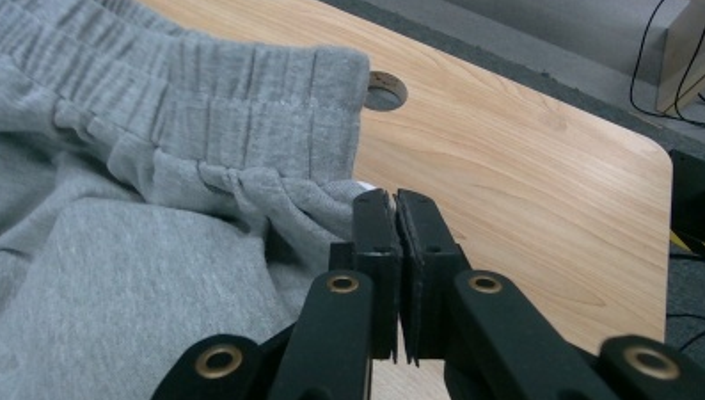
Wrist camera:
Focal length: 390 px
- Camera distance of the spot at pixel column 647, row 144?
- 13.1 inches
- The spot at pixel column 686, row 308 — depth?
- 37.0 inches
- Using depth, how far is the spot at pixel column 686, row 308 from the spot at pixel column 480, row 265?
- 40.6 inches
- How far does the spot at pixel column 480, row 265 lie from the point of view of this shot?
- 10.1 inches
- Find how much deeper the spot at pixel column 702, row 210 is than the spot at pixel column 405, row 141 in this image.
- 29.4 inches
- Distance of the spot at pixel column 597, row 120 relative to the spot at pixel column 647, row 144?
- 1.8 inches
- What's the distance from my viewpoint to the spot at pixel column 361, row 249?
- 3.1 inches
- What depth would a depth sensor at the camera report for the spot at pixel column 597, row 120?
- 13.5 inches
